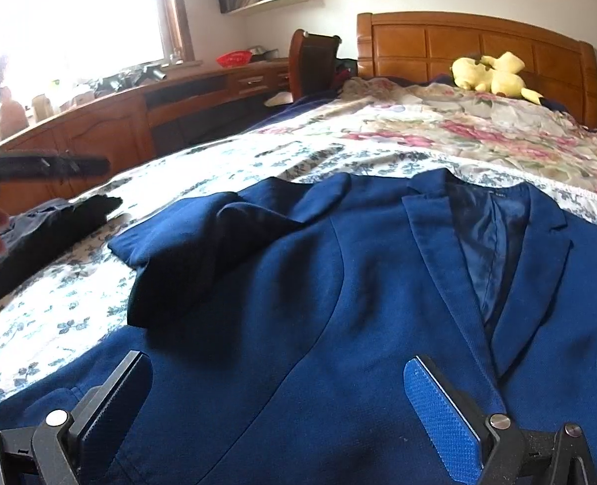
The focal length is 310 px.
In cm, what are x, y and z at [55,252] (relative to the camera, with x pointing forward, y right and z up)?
(32.4, -33.6, -0.7)

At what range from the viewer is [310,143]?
62.7 cm

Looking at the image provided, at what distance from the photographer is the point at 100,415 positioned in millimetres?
62

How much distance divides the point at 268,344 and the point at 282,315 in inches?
0.92

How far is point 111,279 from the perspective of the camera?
277mm

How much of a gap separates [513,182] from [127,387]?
53.1 cm

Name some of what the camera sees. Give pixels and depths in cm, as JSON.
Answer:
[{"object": "navy blazer", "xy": [336, 315], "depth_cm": 19.1}]

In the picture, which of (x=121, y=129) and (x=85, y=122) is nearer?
(x=85, y=122)

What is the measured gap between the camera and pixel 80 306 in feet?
0.762

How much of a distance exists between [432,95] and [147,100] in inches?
47.54

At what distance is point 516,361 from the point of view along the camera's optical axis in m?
0.147

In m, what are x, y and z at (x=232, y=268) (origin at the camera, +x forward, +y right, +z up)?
(0.238, -0.053, -0.020)

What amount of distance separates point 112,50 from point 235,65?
2.440 ft

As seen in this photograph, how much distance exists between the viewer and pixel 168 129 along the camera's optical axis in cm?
119.9

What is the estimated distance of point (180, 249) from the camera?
0.656 feet

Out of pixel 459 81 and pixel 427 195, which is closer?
pixel 427 195

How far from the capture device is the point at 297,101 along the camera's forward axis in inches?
44.68

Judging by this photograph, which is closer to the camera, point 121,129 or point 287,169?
point 287,169
